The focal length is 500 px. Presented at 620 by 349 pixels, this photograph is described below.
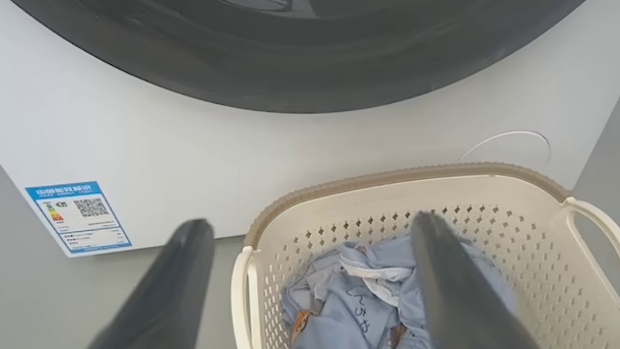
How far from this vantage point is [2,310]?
0.516 m

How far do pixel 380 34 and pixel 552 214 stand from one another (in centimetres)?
22.1

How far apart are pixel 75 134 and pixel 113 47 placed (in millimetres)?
117

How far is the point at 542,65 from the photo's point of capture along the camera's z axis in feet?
1.374

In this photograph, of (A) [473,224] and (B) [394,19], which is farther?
(A) [473,224]

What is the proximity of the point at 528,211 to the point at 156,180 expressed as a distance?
33.5 centimetres

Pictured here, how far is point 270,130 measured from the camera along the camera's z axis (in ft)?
1.429

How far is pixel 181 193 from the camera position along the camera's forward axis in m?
0.479

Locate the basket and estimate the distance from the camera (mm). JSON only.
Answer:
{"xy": [591, 336], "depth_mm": 384}

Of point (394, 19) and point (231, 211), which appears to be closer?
point (394, 19)

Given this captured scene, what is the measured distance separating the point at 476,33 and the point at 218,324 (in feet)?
1.162

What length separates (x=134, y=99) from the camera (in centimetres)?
39.1

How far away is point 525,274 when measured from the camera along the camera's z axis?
46.7 cm

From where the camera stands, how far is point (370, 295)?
41.4cm

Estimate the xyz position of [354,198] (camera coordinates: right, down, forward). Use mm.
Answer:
(39, 22, 446)

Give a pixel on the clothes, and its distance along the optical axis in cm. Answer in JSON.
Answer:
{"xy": [354, 315], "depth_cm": 40.9}

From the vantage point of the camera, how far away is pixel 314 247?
18.40 inches

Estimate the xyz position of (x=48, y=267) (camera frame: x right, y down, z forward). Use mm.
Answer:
(-278, 99, 545)
